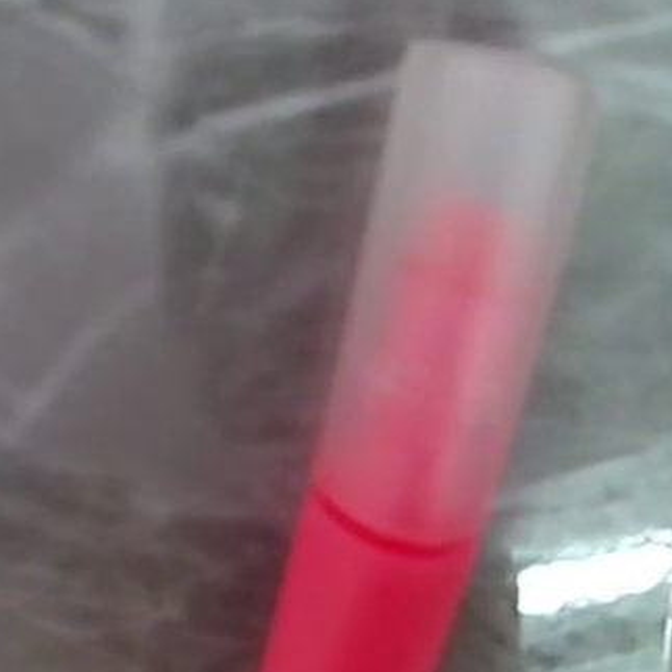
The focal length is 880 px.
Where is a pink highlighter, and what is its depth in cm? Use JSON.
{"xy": [489, 127], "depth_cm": 5.9}
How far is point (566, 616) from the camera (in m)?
0.084
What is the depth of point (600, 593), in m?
0.083
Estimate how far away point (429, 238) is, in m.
0.062
